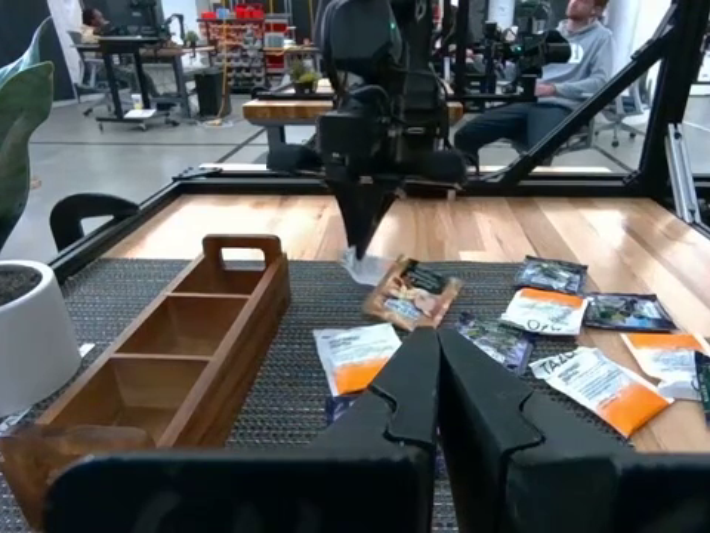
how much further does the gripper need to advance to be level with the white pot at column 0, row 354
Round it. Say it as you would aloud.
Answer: Seventeen centimetres
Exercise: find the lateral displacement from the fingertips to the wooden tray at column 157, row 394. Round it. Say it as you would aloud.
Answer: Left seventeen centimetres
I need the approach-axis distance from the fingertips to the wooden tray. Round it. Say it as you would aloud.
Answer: Sixteen centimetres
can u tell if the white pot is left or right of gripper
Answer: Left
